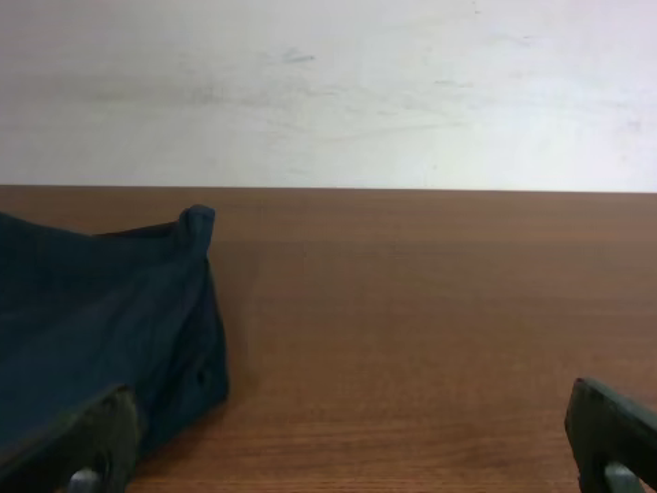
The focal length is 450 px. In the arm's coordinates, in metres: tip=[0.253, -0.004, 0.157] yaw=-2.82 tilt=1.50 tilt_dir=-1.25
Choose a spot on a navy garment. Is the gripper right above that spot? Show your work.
Navy garment: pixel (40, 329)
Going straight down, the gripper lands: below the picture
Offset right in the picture ≈ -0.196 m
Offset up in the picture ≈ 0.149 m
Picture right, in the arm's axes = (cos(yaw), sin(yaw)) = (cos(-2.82), sin(-2.82)) = (-0.949, -0.316)
Picture up, in the arm's axes = (-sin(yaw), cos(yaw)) = (0.316, -0.949)
Move = offset right × picture right + offset up × picture up = -0.196 × (-0.949, -0.316) + 0.149 × (0.316, -0.949) = (0.233, -0.079) m
New position = tip + move = (0.253, -0.004) + (0.233, -0.079) = (0.486, -0.083) m
Distance to move = √(0.233² + (-0.079)²) = 0.246 m
Lined up (within 0.02 m)? 0.246 ≥ 0.02, so no
